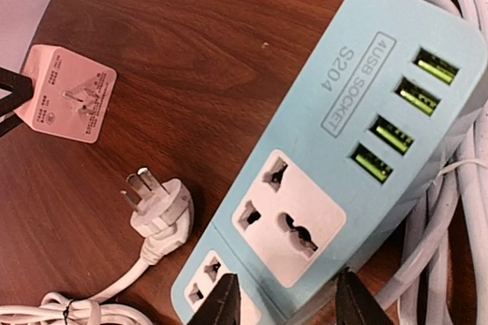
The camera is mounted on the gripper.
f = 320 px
From which side of the photo should a sideways-moving cover start so that the white plug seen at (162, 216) stays visible longer than the teal power strip, right or left? Answer: right
Calling sorted(objects, key=lambda o: o.y) on pixel coordinates with y pointing down, which is first, the teal power strip or the white plug? Answer: the teal power strip
Would rotating the camera to the right push the teal power strip further from the centre of view? Answer: no
If the gripper's shell got scuffed by the white plug, which side, right or left in the camera's view, would the scuff least likely be on? Answer: right
Rotate this image 180 degrees: would the teal power strip then appear lower than the white plug? Answer: yes
First claim: the white plug is not nearer the camera than the teal power strip. Second claim: the teal power strip is not nearer the camera than the white plug. Which is accurate, the second claim or the first claim? Answer: the first claim
